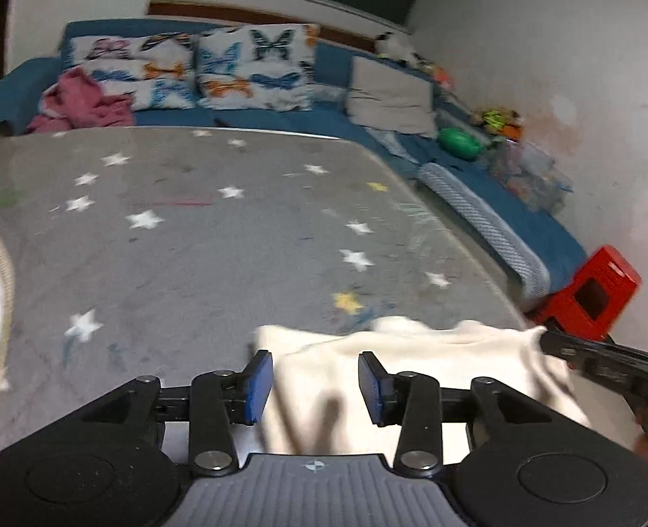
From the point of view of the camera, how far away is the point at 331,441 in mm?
162

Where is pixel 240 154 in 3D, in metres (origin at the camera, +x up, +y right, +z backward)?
(0.135, -0.102, -0.415)

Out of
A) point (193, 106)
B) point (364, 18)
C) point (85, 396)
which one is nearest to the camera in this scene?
point (85, 396)

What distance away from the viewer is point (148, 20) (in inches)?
47.32

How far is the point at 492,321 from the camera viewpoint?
0.314 metres

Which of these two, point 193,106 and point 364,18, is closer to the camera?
point 193,106

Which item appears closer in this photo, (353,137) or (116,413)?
(116,413)

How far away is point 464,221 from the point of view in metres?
1.403

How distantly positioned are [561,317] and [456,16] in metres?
2.184

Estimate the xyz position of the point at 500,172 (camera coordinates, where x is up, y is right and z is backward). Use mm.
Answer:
(501, 962, -1709)

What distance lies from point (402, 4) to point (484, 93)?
116.8cm

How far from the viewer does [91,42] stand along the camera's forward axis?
107.3cm

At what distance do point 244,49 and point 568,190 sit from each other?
5.873ft

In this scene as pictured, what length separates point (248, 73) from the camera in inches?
57.83

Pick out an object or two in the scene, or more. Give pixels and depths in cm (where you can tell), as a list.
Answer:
- cream garment [413, 366]
- pink garment [87, 103]: 96.5 cm
- red stool [594, 290]: 124.4 cm
- grey star-patterned table [171, 223]: 28.3 cm

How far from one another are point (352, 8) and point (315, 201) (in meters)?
2.513

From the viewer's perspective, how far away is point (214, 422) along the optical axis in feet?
0.238

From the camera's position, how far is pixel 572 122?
1.495m
